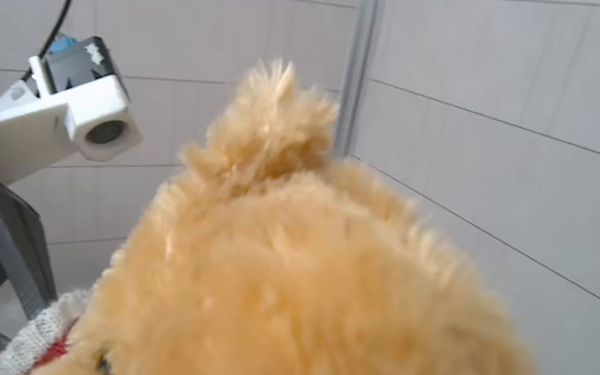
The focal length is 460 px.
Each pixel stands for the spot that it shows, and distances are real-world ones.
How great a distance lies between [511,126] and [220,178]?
0.597 metres

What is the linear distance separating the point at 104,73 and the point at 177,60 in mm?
531

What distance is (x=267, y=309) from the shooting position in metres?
0.065

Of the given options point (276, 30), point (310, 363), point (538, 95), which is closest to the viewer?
point (310, 363)

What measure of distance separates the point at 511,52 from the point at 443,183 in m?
0.184

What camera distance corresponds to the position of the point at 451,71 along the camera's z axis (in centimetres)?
68.9

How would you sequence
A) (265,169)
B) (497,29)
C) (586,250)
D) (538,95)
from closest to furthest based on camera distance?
(265,169) < (586,250) < (538,95) < (497,29)

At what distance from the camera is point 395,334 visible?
0.063m

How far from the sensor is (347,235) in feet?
0.240

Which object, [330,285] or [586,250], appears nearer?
[330,285]

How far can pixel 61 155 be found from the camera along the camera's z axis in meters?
0.218

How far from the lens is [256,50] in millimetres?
763

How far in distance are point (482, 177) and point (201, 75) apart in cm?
43.8

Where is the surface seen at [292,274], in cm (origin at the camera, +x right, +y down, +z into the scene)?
(-0.2, 1.2, 6.8)

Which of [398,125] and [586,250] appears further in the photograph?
[398,125]

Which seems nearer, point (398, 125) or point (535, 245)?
point (535, 245)

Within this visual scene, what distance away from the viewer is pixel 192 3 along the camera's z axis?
0.692 meters

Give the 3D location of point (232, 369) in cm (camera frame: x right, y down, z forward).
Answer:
(-1.0, 2.4, 6.2)

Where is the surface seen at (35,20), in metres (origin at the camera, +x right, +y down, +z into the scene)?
(-0.366, -0.215, 0.595)

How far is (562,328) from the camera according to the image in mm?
563

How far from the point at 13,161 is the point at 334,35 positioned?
2.221ft

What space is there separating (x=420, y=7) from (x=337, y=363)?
2.454 feet

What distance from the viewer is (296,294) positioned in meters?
0.066
